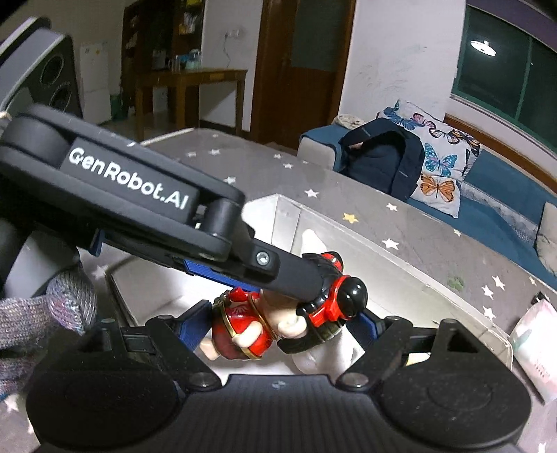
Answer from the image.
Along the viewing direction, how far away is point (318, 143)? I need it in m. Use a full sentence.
The scene depth at point (318, 143) is 1.11 metres.
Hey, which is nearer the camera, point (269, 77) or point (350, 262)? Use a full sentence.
Comparing point (269, 77) and point (350, 262), the smaller distance from the camera belongs to point (350, 262).
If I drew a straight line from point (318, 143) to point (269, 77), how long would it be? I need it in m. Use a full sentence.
The straight-line distance between point (318, 143) and point (269, 77) is 1.41 metres.
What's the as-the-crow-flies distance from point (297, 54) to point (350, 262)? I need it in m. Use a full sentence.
The Euclidean distance from point (297, 54) to point (350, 262) measures 2.36 metres.
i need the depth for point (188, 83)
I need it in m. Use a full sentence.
The estimated depth of point (188, 83) from the camera is 1.66 metres.
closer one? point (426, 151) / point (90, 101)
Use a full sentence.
When point (426, 151) and point (90, 101) are compared by distance to the camera, the closer is point (426, 151).
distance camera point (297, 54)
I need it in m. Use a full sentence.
Along the camera's viewing axis, point (297, 54) is 1.86 metres out.
